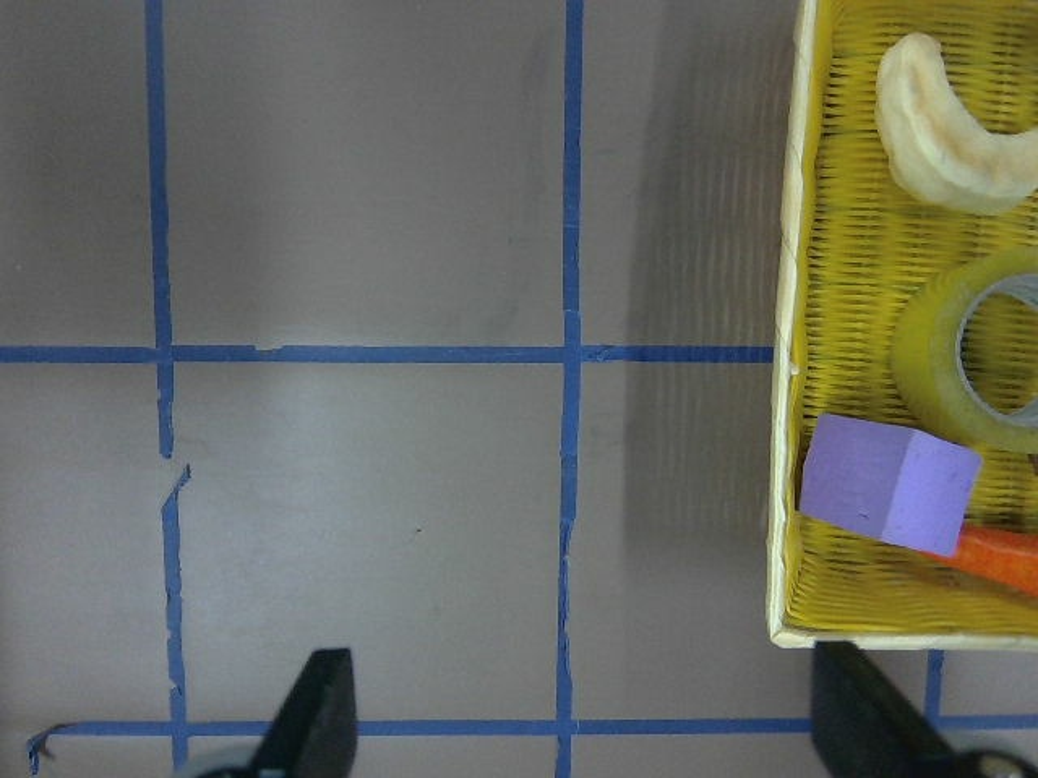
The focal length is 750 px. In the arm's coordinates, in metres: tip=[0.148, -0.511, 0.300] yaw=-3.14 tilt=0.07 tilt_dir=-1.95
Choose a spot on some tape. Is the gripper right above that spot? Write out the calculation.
Tape: pixel (935, 388)
Going straight down, the gripper lands at: (533, 466)
Error right in the image ≈ 0.214 m
Error up in the image ≈ 0.047 m
Image right, in the arm's axes = (cos(yaw), sin(yaw)) = (cos(-3.14), sin(-3.14)) = (-1.000, -0.002)
Image up, in the arm's axes = (-sin(yaw), cos(yaw)) = (0.002, -1.000)
Move = error right × image right + error up × image up = 0.214 × (-1.000, -0.002) + 0.047 × (0.002, -1.000) = (-0.214, -0.047) m
Goal = tip + move = (0.148, -0.511) + (-0.214, -0.047) = (-0.066, -0.558) m
Distance to move = √((-0.214)² + (-0.047)²) = 0.219 m
Lined up (within 0.02 m)? 0.219 ≥ 0.02, so no
